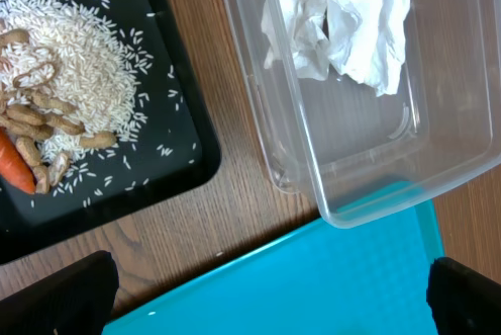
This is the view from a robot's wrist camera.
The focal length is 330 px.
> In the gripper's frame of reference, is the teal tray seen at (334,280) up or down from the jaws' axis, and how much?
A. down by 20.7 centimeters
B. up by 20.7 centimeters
A
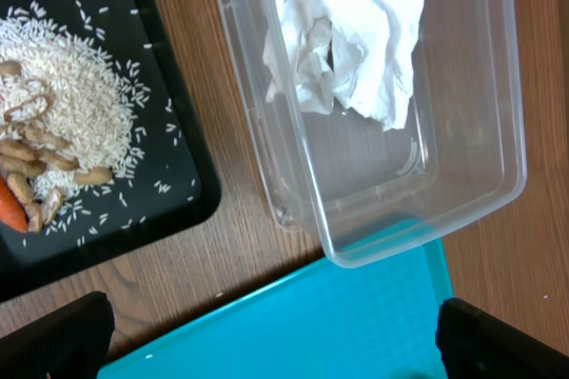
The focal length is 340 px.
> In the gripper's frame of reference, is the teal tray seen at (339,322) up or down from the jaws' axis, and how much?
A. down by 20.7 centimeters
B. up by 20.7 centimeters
A
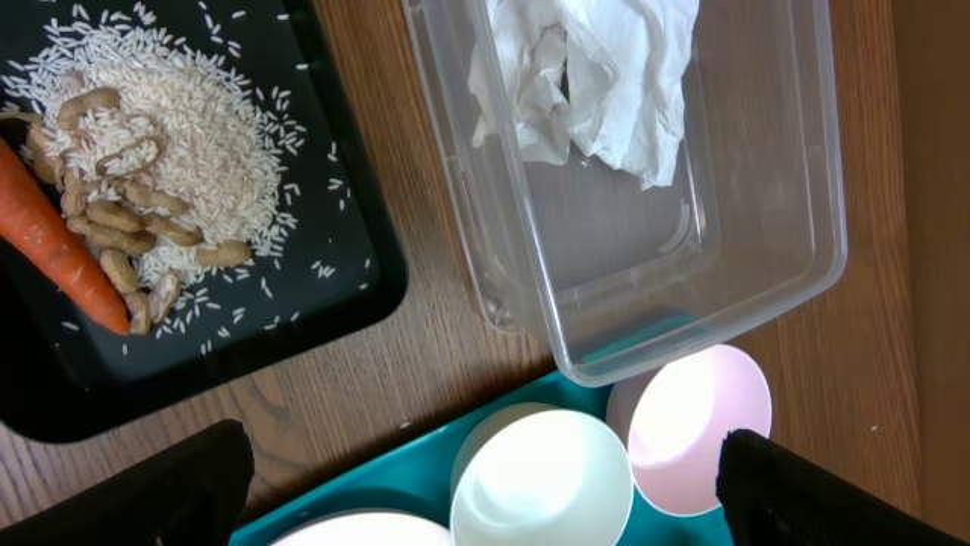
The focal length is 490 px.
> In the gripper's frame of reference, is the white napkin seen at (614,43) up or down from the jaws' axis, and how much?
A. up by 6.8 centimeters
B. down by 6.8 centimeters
A
